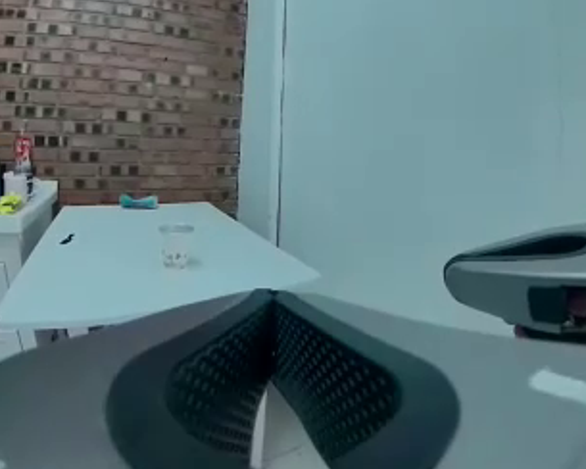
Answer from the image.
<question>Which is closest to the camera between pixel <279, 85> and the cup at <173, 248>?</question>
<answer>cup at <173, 248></answer>
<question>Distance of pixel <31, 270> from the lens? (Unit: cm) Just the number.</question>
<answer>46.7</answer>
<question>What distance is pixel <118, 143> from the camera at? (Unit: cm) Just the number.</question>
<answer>107.3</answer>
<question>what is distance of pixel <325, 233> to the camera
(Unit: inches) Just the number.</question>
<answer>35.9</answer>
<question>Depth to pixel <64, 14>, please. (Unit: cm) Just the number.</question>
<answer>76.0</answer>
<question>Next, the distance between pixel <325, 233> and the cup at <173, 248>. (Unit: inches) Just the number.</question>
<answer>19.1</answer>
